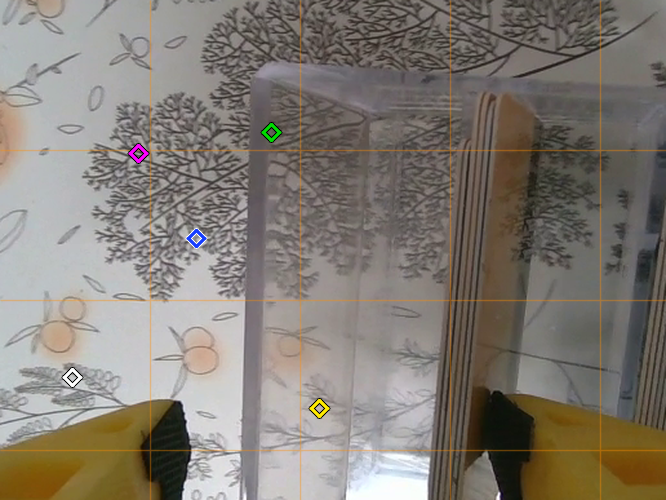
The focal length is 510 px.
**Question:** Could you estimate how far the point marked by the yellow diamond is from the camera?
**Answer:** around 153 mm

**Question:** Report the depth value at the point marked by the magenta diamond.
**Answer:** around 147 mm

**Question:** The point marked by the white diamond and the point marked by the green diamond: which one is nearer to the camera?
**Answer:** the point marked by the green diamond

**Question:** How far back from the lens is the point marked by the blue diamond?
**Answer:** around 149 mm

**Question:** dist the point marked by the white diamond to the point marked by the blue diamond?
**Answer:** around 63 mm

